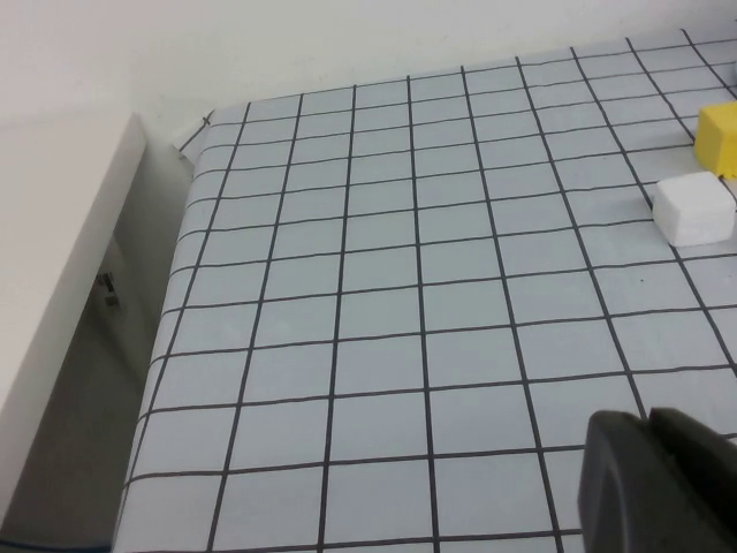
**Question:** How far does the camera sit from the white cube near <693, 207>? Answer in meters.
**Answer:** Depth: 0.386 m.

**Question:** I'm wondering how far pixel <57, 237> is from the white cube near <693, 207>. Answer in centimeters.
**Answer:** 40.6 cm or so.

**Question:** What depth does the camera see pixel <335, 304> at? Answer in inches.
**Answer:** 15.9 in from the camera.

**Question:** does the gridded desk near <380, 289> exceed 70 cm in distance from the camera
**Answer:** No

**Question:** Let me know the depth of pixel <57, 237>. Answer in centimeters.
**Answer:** 48.8 cm from the camera.

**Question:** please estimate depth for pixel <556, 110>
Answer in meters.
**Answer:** Estimated at 0.550 m.

